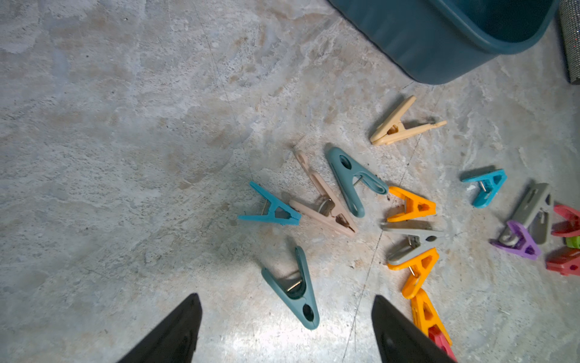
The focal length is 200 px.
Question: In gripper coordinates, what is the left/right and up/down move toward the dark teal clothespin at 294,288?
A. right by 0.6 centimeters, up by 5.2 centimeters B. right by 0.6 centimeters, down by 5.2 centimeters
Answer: B

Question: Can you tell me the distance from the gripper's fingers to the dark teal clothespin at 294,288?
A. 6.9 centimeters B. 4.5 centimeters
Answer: A

